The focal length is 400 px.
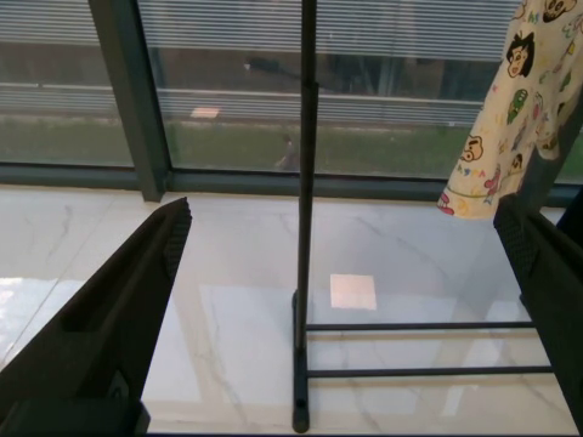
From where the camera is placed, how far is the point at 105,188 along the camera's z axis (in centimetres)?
153.3

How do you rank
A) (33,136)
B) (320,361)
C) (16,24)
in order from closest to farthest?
(320,361)
(16,24)
(33,136)

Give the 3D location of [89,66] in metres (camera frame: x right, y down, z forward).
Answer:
(-0.654, -0.496, 1.330)

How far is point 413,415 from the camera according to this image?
90.3cm

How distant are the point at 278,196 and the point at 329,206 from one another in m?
0.200

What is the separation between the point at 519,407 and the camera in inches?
36.16

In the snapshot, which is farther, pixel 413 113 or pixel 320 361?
pixel 413 113

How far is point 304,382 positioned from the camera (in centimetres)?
93.3

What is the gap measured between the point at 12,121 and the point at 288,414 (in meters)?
1.398

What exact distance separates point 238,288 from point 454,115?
94.6cm

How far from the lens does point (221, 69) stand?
52.49 inches

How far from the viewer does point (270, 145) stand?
59.21 inches

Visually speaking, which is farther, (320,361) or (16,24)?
(16,24)

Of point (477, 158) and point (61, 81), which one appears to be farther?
point (61, 81)

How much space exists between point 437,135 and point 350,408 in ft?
3.242

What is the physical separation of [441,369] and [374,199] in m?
0.697

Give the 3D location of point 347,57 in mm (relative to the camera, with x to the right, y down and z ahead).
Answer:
(184, -516, 1280)

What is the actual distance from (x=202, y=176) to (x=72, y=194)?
475 mm

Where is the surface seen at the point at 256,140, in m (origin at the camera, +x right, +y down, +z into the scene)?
(-0.124, -0.289, 1.495)

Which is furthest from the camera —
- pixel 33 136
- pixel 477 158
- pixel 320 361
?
pixel 33 136

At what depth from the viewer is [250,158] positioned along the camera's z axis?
5.072 ft

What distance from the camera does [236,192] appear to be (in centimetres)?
151.9

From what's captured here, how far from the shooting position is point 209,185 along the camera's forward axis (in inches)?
59.32
